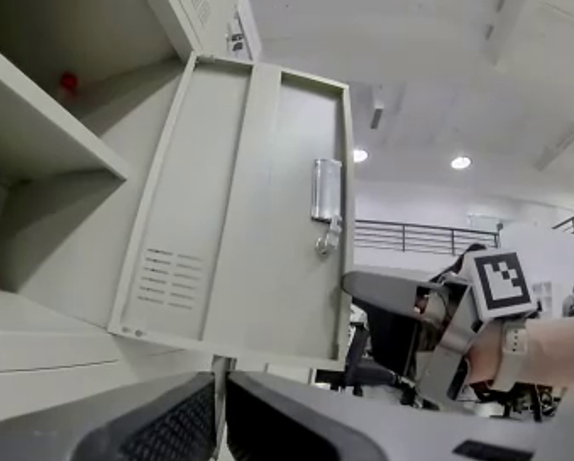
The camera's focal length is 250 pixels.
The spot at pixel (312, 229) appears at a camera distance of 12.8 inches.
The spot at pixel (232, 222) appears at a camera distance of 11.7 inches.
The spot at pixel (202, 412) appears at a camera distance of 3.4 inches.
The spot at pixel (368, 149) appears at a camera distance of 241.9 inches.
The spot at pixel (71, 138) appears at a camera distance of 8.1 inches.
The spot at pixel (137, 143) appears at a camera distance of 12.4 inches.
